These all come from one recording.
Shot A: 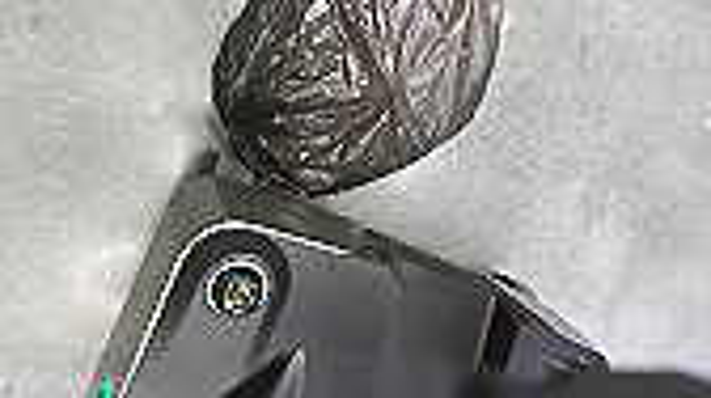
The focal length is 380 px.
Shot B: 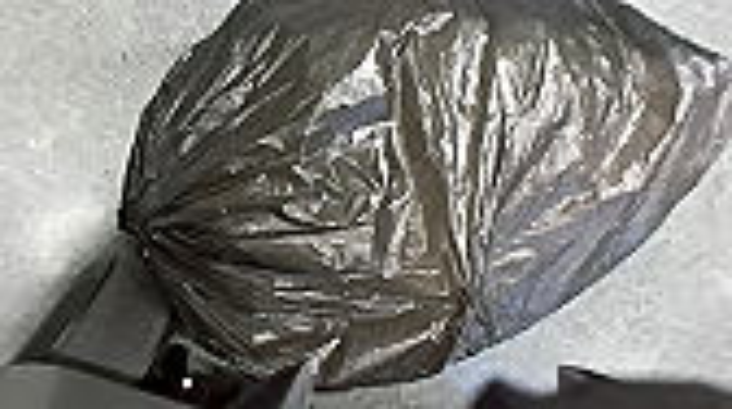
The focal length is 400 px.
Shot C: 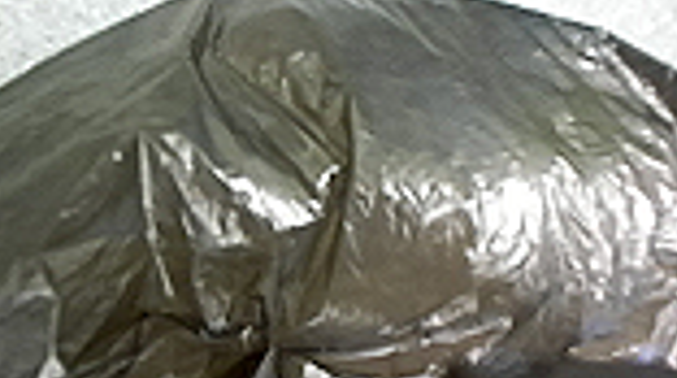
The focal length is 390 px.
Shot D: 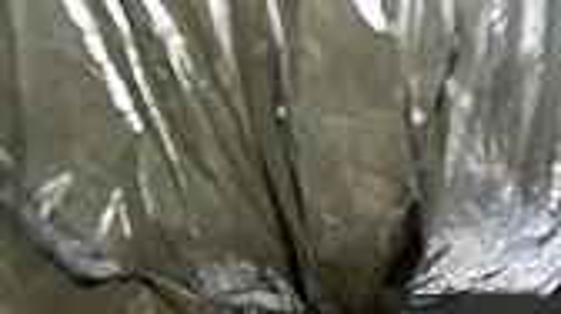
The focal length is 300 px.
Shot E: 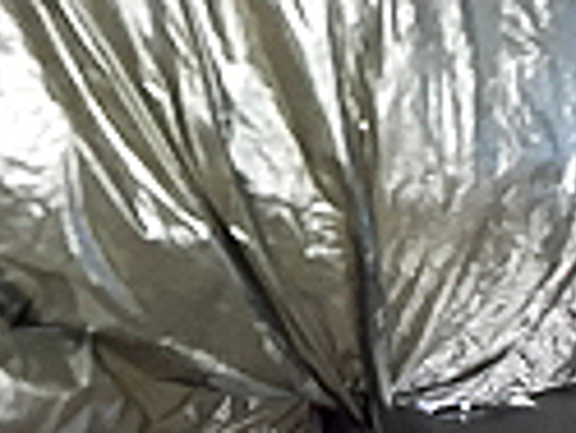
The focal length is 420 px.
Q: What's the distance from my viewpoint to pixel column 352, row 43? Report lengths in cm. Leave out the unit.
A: 12.3
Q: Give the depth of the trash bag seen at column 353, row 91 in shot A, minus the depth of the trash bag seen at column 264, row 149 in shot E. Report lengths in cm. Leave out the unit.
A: 30.1
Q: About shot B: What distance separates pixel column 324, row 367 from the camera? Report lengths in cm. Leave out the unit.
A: 22.8
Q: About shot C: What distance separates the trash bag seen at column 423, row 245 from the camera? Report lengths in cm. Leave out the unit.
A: 11.4
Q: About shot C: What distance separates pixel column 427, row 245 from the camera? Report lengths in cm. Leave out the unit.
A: 11.4
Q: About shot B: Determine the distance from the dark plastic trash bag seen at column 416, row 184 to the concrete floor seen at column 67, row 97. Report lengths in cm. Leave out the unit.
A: 30.2
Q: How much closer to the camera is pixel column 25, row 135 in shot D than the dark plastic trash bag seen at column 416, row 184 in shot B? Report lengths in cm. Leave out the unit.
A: 4.5
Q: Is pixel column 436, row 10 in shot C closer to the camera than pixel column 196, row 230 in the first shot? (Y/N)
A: Y.
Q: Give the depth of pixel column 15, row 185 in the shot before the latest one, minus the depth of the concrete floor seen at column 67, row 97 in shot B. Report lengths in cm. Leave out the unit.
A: -17.4
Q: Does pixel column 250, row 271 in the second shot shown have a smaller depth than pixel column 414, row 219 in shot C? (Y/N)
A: N.
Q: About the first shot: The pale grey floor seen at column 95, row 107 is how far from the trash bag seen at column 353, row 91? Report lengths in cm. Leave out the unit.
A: 37.3
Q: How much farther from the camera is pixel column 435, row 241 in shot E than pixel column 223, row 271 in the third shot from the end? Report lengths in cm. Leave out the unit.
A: 2.3
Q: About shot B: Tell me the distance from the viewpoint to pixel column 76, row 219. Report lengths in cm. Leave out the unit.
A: 34.3
